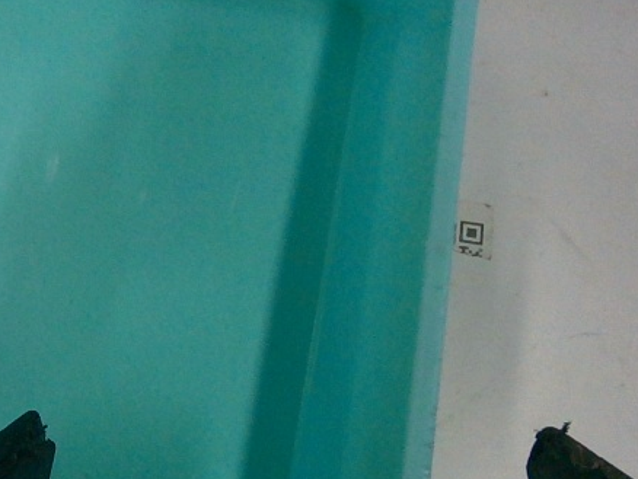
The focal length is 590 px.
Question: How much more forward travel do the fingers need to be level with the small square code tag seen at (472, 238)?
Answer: 104 millimetres

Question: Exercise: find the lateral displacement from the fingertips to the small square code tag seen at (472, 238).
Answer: Right: 68 millimetres

